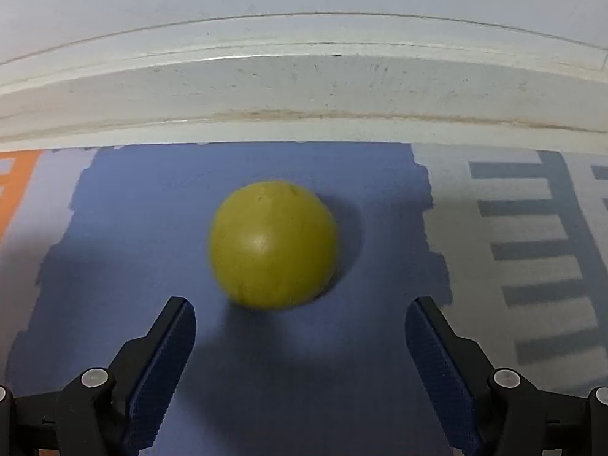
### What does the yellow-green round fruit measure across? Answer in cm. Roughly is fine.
5 cm

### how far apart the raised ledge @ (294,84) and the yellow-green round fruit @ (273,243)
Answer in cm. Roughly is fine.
12 cm

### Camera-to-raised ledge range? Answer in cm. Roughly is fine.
21 cm

